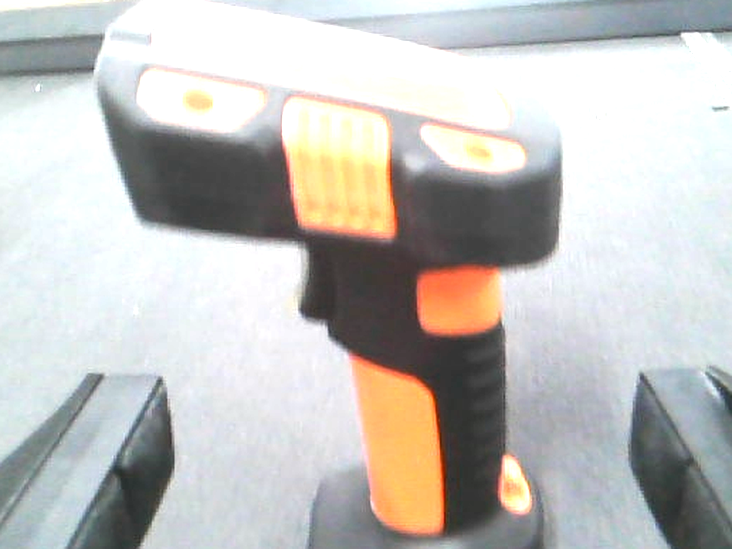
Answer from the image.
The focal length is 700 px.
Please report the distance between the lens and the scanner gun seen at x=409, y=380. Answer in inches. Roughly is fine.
8 inches
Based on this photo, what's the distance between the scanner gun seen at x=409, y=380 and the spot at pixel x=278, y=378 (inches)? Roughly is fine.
6 inches
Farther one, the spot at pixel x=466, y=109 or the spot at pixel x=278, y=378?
the spot at pixel x=278, y=378
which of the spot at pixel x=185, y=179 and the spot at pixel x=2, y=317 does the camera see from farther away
the spot at pixel x=2, y=317
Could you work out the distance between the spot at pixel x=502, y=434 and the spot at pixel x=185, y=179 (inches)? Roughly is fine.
5 inches
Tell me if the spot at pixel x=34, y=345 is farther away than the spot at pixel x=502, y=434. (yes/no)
yes
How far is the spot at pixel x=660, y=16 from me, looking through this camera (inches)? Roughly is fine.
28 inches
